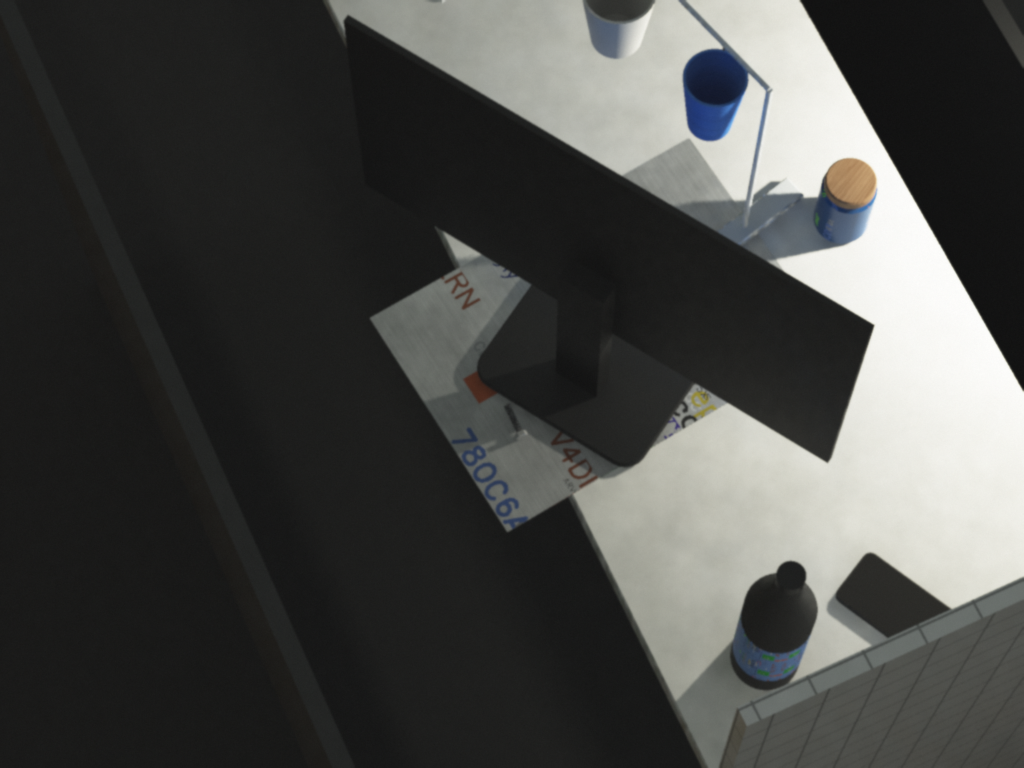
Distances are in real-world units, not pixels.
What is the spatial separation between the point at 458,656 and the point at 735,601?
3.156 feet

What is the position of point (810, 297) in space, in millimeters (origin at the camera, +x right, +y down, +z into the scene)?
(279, -81, 2419)

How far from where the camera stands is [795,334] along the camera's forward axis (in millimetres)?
2511

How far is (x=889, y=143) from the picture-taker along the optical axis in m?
3.501

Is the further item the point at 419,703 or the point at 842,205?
the point at 419,703

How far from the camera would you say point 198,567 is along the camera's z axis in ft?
12.418

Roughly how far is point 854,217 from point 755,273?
509mm

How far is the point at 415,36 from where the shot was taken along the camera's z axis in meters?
3.098

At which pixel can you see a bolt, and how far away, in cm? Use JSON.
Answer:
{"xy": [515, 423], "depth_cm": 290.7}

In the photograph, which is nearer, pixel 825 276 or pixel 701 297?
pixel 701 297

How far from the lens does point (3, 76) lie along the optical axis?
13.384 ft

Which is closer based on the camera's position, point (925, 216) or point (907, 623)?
point (907, 623)

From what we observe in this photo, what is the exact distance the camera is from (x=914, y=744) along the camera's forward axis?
2933mm

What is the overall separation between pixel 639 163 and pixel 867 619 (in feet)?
1.987

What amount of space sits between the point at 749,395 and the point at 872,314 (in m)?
0.312

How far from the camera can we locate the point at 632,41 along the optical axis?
9.128 ft

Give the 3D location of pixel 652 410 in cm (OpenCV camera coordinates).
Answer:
(15.8, 3.0, 291.1)

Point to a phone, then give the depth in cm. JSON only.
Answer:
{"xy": [886, 597], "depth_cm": 283.4}

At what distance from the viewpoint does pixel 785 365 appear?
2.591 m
